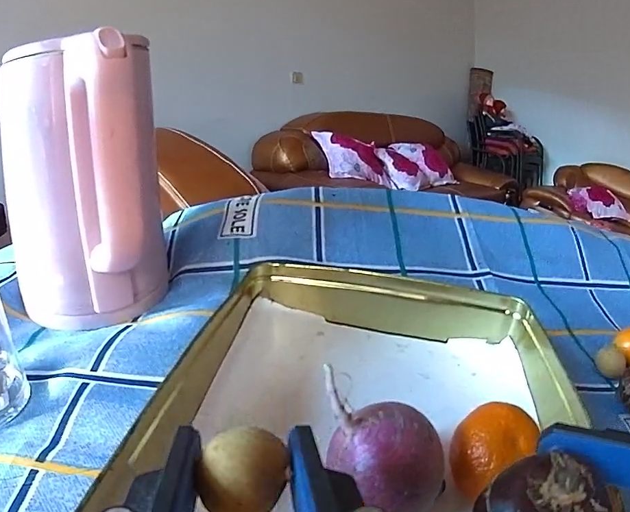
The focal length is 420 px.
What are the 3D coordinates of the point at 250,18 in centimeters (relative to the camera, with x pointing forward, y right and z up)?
(246.6, -34.9, 160.6)

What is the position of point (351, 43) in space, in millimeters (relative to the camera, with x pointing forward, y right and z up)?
(3052, 348, 1708)

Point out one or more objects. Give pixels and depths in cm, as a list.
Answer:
- gold-rimmed tray (187, 373): 18.6 cm
- dark chestnut (545, 506): 8.9 cm
- purple root vegetable (384, 458): 13.6 cm
- pink kettle (81, 181): 23.9 cm
- orange mandarin (489, 448): 15.5 cm
- blue checked cloth (427, 229): 42.6 cm

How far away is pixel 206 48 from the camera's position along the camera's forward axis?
2.344 meters

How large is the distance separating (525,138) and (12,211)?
167.70 inches

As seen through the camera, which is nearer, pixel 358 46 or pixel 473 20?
pixel 358 46

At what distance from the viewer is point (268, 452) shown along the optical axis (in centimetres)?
9.8

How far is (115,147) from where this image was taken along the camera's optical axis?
21.8 centimetres

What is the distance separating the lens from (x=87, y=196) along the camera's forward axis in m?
0.242

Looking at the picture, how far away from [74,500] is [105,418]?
2.36 inches

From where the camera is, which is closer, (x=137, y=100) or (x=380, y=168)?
(x=137, y=100)

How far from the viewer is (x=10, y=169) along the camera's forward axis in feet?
0.815

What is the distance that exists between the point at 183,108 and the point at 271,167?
66.1cm

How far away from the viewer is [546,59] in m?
3.566

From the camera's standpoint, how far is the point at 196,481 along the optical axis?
0.299 feet

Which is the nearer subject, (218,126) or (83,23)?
(83,23)

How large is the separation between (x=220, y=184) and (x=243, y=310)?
3.315 feet

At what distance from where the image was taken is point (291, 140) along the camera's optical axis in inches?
102.51
